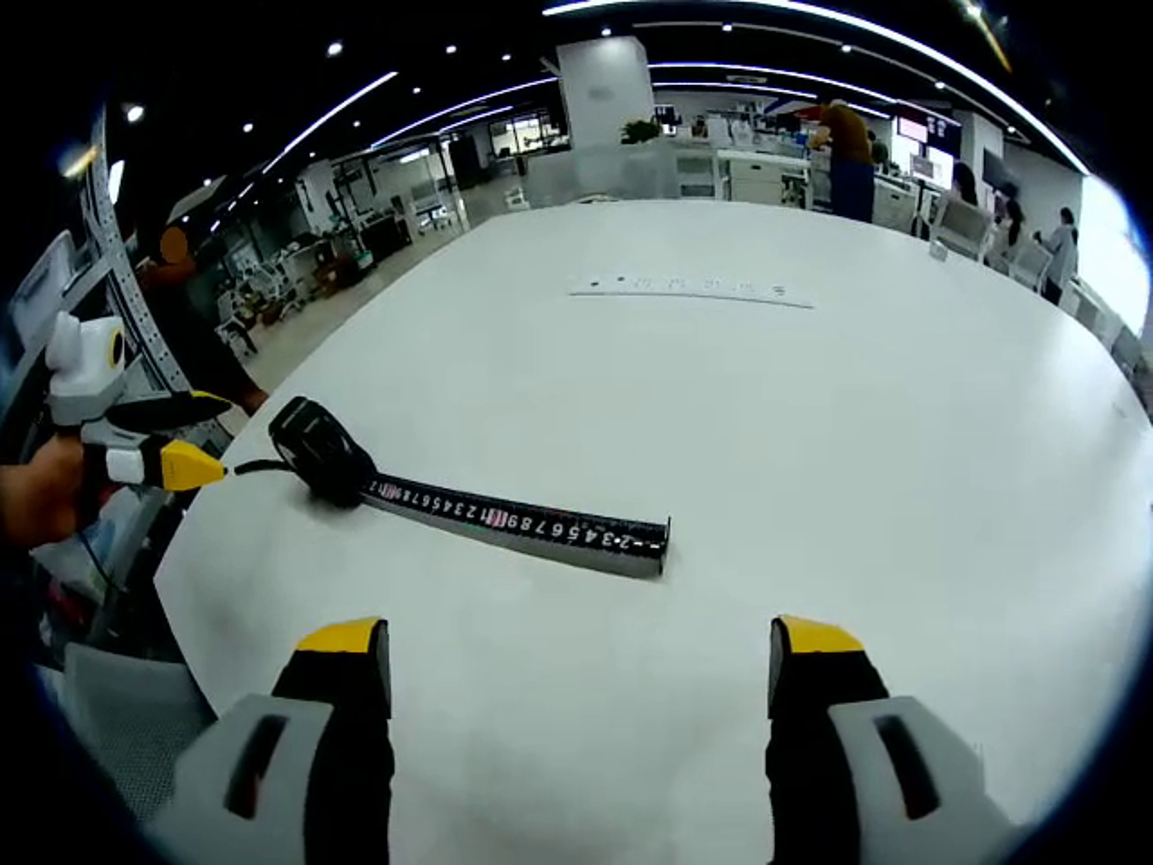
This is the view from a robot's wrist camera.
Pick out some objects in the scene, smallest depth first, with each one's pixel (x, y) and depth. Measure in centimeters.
- black tape measure: [308, 438], 22.8 cm
- white ruler: [635, 285], 45.0 cm
- white cabinet: [752, 182], 222.6 cm
- green potted plant: [642, 130], 276.2 cm

